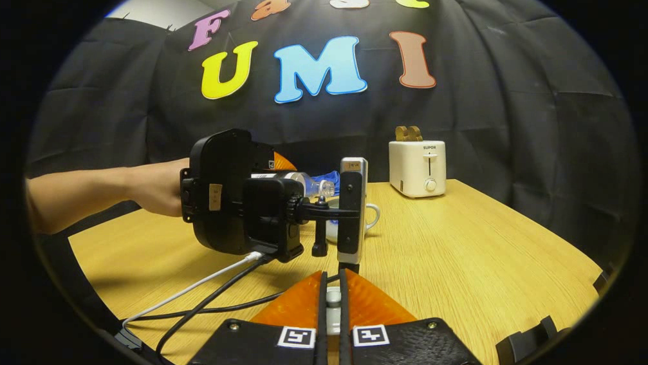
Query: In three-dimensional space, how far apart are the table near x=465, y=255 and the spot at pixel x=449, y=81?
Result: 73.3cm
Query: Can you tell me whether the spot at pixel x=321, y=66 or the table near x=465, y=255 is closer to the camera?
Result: The table near x=465, y=255
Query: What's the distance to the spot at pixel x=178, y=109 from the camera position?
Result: 71.6cm
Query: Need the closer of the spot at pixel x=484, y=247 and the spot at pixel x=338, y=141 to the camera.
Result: The spot at pixel x=484, y=247
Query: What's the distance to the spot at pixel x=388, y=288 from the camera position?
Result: 19.3cm
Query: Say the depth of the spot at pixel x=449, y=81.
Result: 59.6cm
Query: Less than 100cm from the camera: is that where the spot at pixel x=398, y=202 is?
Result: Yes
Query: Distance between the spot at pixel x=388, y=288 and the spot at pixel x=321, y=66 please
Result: 78.6cm
